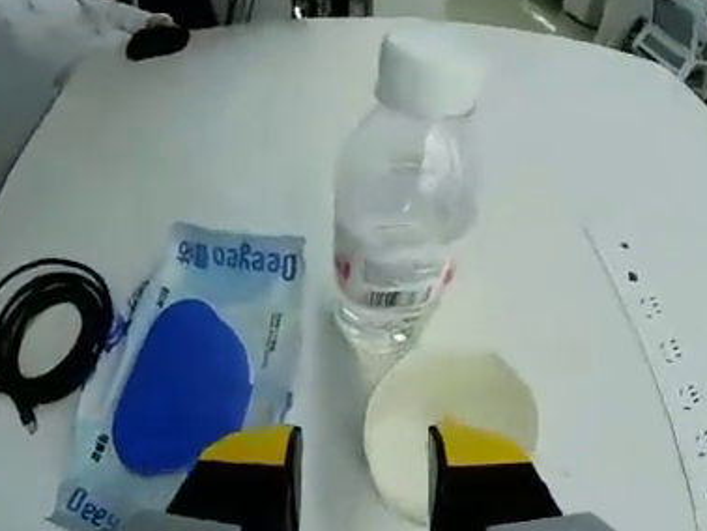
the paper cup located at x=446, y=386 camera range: 14.1 centimeters
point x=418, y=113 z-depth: 10.9 centimeters
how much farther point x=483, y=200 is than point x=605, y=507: 13.6 centimeters
